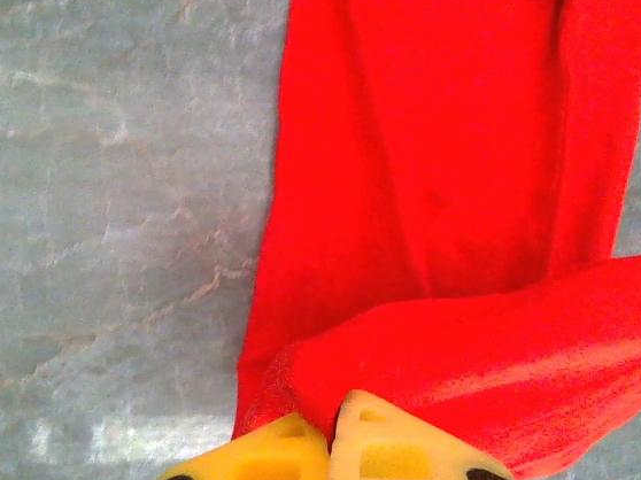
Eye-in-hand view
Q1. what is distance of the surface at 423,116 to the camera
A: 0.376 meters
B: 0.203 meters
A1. B

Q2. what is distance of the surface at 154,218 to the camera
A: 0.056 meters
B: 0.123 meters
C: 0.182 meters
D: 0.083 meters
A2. C

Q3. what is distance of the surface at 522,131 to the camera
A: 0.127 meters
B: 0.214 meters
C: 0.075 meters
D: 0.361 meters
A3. B

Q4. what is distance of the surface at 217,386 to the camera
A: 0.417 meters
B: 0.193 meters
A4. B

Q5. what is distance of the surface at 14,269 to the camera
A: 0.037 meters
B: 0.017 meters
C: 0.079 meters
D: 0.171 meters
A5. D

